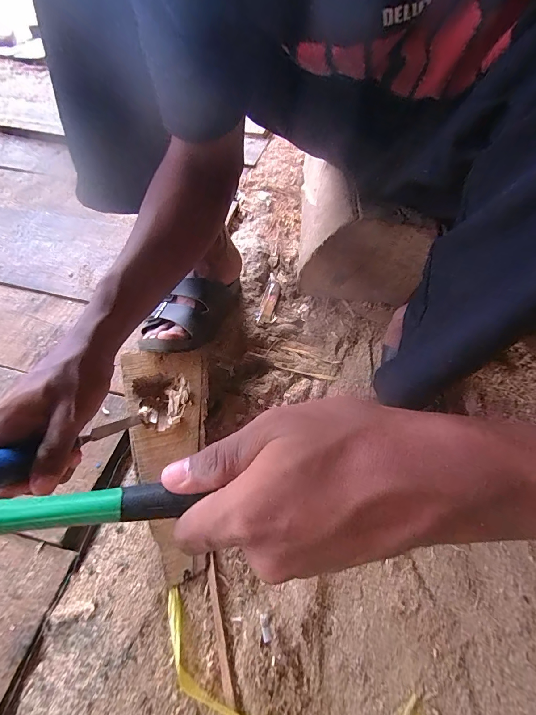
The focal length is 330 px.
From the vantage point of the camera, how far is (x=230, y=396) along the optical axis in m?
0.503

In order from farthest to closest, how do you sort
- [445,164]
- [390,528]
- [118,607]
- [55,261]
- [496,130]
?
[55,261] → [118,607] → [445,164] → [496,130] → [390,528]

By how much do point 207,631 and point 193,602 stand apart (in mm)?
30

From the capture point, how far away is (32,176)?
827mm

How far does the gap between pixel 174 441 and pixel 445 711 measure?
0.387 metres

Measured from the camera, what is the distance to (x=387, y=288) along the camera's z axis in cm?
57.4

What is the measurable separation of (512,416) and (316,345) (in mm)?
317

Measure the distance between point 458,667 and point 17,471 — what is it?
1.502ft

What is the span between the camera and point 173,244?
32.6 cm

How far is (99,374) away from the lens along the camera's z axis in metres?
0.275

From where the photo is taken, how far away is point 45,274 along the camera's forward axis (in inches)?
24.15

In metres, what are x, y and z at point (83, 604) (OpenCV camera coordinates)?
(-0.190, 0.254, 0.344)

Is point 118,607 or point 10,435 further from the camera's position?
point 118,607

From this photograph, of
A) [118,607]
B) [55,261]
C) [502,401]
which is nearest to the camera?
[118,607]

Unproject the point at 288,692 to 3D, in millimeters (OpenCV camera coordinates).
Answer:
(19, 321, 320)

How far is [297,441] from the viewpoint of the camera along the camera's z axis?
0.140 meters

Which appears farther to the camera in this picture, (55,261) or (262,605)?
(55,261)

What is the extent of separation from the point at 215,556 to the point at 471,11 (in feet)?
1.622

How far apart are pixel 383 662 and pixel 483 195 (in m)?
0.444

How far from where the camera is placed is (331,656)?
34.3 cm

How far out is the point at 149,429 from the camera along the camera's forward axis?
41.1 cm

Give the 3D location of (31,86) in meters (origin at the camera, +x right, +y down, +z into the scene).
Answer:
(-0.766, -0.878, 1.085)

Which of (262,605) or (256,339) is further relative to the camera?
(256,339)
